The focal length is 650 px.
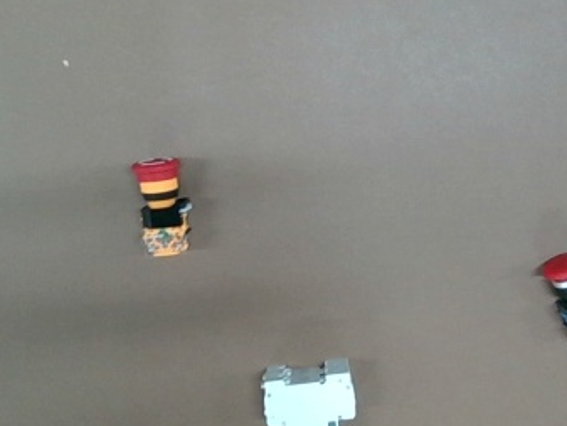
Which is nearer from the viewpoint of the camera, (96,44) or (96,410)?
(96,44)

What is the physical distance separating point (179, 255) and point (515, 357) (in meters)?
0.317

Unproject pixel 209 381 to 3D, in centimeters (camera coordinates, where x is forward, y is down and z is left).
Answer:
(59.3, 15.1, 6.5)

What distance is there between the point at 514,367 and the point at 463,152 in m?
0.206

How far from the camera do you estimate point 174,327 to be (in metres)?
0.586

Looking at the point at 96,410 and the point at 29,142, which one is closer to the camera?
the point at 29,142

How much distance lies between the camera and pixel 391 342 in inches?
22.80

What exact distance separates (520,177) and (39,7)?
1.373 feet

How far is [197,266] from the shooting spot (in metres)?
0.576

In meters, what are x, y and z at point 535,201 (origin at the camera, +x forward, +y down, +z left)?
(0.551, -0.010, -0.222)

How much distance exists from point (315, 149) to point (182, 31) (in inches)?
5.61

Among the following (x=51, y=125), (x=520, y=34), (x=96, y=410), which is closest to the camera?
(x=520, y=34)

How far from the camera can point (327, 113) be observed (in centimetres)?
54.9

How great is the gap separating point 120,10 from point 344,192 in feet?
0.760

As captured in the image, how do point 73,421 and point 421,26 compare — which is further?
point 73,421

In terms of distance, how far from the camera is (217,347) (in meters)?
0.588

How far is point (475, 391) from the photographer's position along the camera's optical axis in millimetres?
583

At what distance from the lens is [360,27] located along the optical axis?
1.756 feet

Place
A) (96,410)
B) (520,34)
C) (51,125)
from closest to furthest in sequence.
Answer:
(520,34) < (51,125) < (96,410)

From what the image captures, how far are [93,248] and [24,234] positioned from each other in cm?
5.7

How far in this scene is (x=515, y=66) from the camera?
533mm

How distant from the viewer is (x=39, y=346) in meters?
0.594

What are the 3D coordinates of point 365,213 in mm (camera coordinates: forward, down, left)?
(561, 0, -72)
